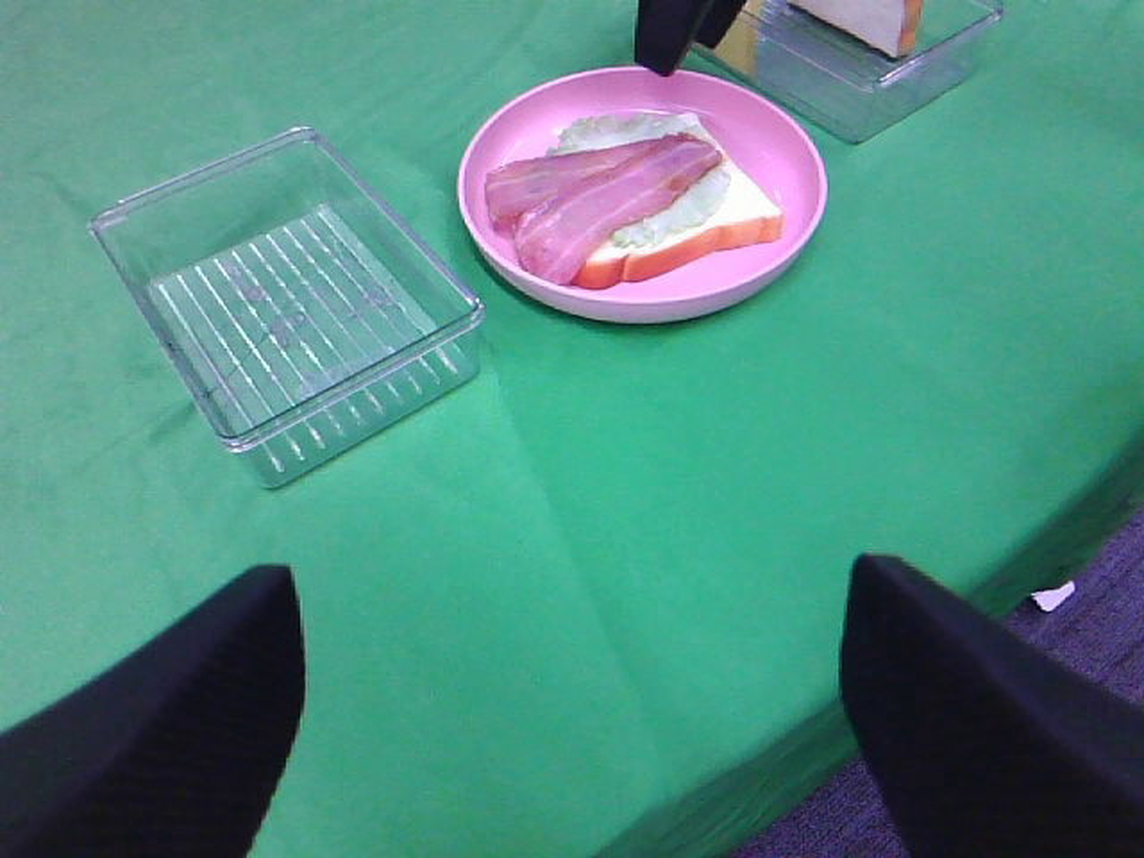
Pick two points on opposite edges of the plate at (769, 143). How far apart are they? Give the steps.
Real size ~ 20.8 cm
Opposite edges: (458, 194), (826, 194)
Apparent size = 826 - 458 = 368 px
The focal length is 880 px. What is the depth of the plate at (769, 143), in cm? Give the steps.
Distance = focal length * real size / apparent size = 880 * 20.8 / 368 = 49.7 cm
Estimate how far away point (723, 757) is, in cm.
34.4
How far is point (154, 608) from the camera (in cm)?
38.6
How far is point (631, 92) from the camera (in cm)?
57.3
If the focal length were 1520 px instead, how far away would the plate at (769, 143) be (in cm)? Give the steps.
Distance = focal length * real size / apparent size = 1520 * 20.8 / 368 = 85.9 cm
